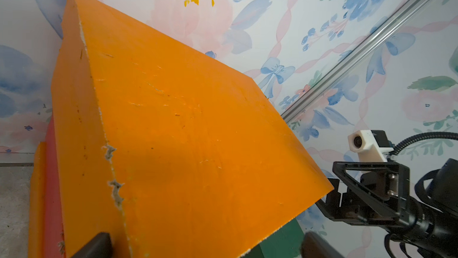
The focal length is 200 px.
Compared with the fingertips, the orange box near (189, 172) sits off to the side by 1.3 centimetres left.
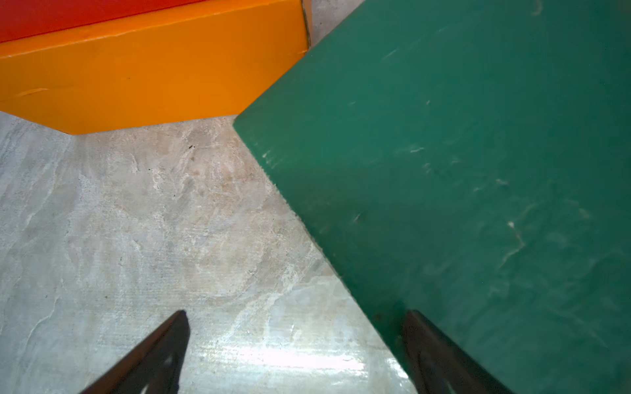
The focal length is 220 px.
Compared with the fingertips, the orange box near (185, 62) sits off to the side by 9.2 centimetres left.
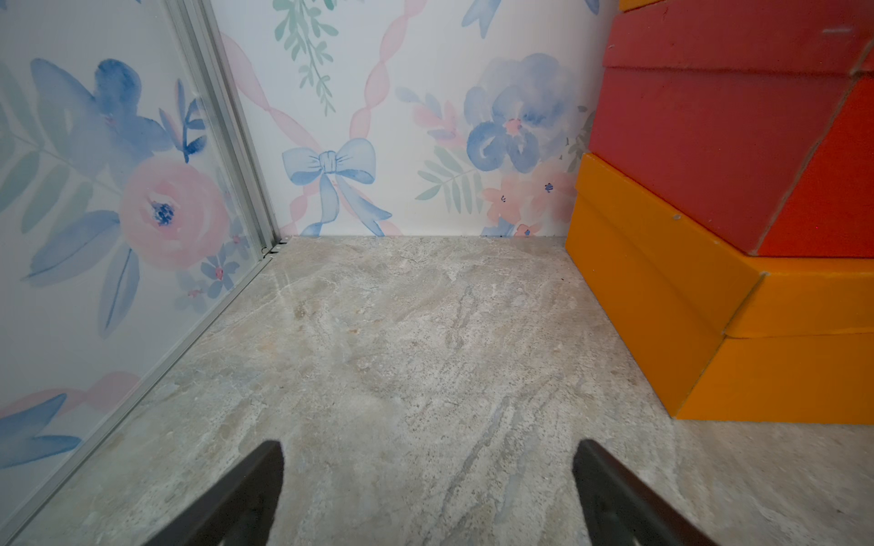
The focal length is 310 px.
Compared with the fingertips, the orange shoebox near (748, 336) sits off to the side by 17.9 centimetres right.
